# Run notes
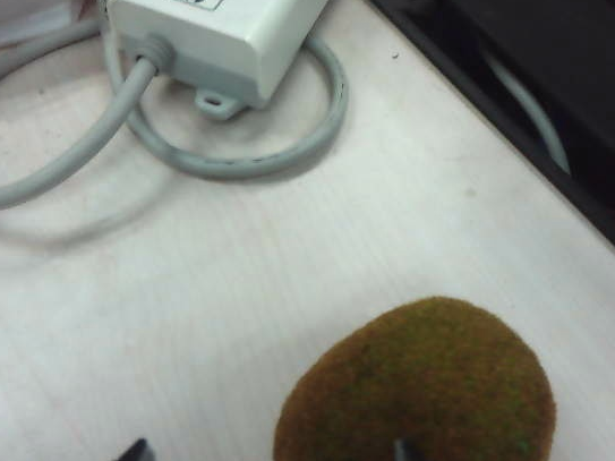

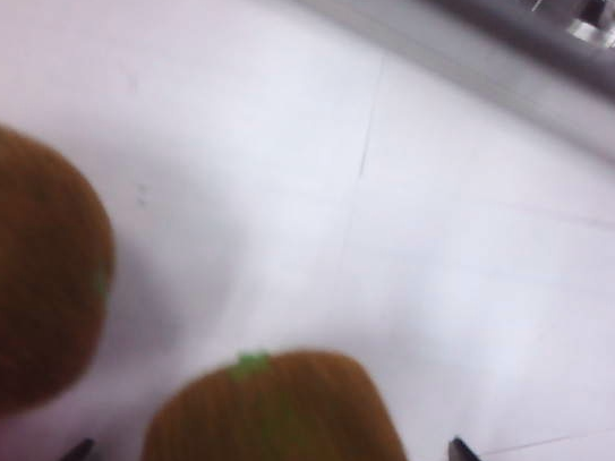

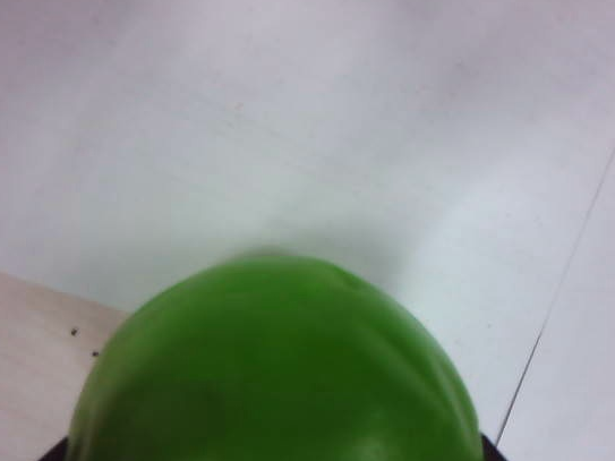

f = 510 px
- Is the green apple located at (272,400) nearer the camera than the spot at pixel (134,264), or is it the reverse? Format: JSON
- {"value": "green apple located at (272,400)"}
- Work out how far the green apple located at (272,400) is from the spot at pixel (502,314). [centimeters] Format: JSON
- {"value_cm": 9.2}
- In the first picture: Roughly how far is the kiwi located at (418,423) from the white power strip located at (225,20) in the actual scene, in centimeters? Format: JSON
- {"value_cm": 14.0}
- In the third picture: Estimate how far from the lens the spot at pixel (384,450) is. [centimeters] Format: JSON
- {"value_cm": 7.4}
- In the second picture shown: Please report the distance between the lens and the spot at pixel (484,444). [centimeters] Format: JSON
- {"value_cm": 13.7}
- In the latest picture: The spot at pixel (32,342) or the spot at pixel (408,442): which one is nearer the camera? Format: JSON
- {"value": "spot at pixel (408,442)"}
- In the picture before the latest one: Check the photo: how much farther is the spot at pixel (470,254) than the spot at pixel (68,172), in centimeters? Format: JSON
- {"value_cm": 3.8}
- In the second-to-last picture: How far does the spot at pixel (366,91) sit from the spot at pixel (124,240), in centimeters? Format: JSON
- {"value_cm": 7.3}
